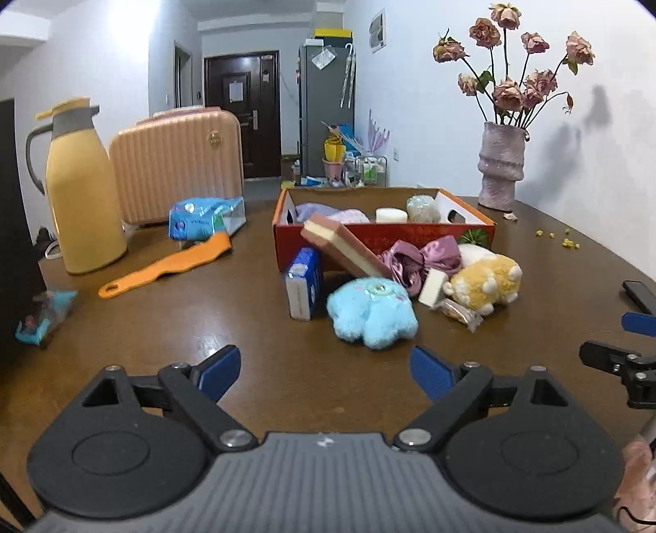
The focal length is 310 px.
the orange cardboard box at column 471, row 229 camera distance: 404 mm.
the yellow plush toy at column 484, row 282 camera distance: 305 mm.
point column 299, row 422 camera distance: 212 mm.
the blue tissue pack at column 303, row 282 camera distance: 304 mm.
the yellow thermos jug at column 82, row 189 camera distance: 375 mm.
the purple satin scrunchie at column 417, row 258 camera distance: 362 mm.
